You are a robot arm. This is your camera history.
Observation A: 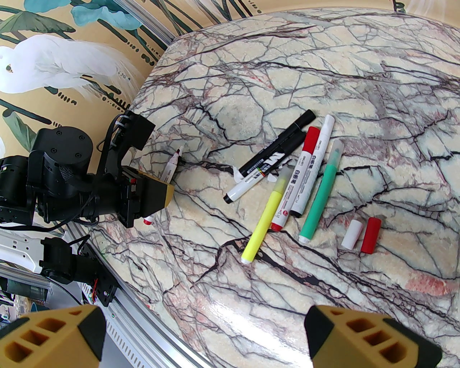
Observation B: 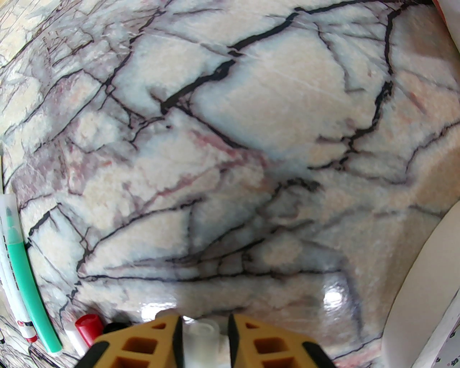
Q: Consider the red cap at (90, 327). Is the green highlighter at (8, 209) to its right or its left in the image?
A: left
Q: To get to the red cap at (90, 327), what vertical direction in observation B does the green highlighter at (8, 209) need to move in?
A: down
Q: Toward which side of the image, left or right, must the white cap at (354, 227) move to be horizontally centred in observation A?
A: left
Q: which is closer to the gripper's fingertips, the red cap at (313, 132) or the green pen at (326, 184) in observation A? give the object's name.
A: green pen
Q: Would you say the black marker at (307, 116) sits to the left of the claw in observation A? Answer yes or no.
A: No
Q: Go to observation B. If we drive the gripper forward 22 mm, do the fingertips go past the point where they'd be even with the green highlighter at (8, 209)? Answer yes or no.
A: No
